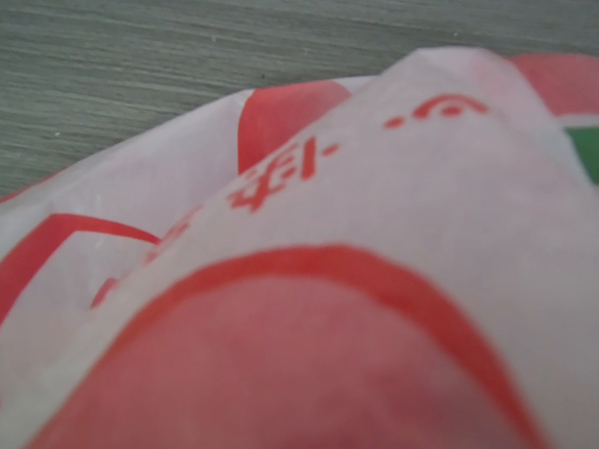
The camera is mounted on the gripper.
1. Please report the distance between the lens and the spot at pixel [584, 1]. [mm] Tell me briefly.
117mm.
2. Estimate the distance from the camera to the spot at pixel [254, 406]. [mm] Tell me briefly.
73mm.
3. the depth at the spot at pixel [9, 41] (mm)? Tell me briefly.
156mm or so.
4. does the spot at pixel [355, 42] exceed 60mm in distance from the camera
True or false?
true
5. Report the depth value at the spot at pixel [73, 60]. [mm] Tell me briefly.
Looks like 150mm.
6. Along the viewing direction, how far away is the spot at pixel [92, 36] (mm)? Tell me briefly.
149mm.
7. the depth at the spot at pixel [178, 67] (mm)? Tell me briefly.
Looks like 141mm.
